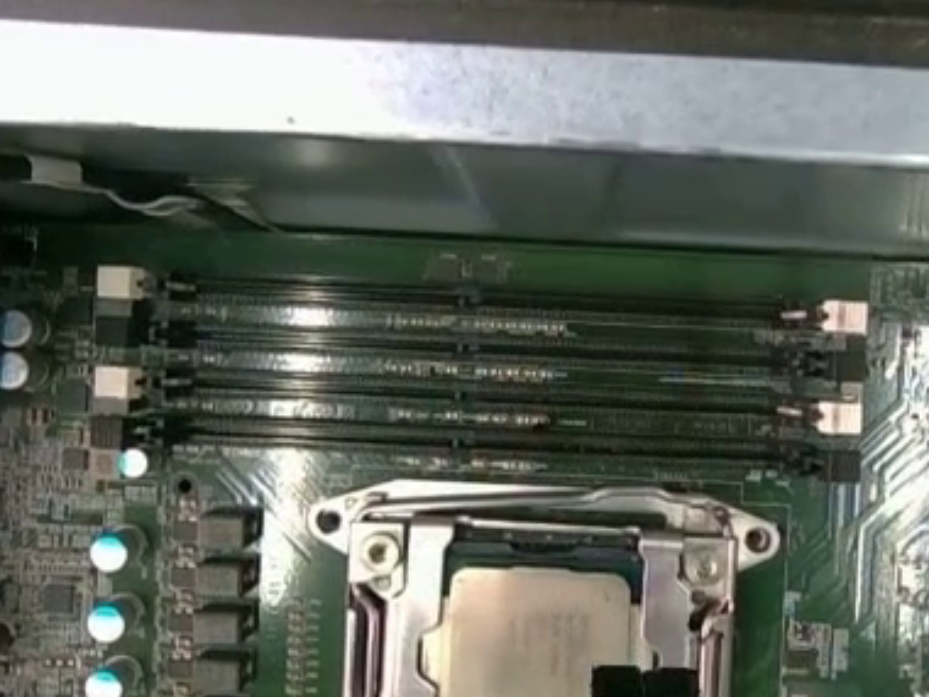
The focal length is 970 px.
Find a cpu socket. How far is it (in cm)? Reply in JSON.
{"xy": [492, 595], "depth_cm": 20.5}
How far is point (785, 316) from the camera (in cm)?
21.0
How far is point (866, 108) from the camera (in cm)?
6.5
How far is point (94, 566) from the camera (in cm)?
21.1
